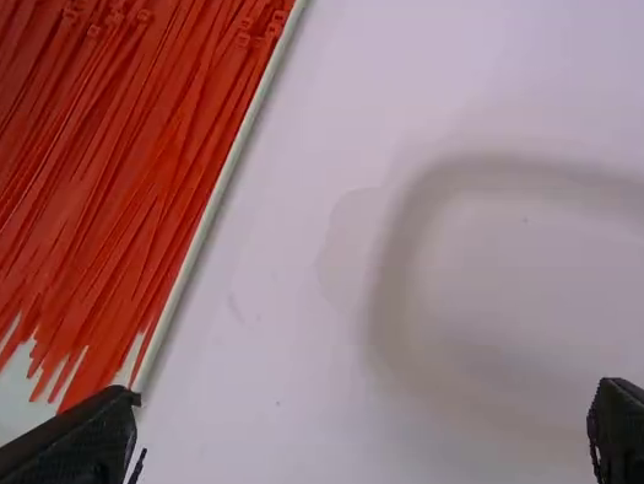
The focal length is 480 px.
the shallow white dish at pixel (545, 290) L-R distance from jaws - right 10 cm
TCP to the shallow white dish at pixel (545, 290) along tool axis - 15 cm
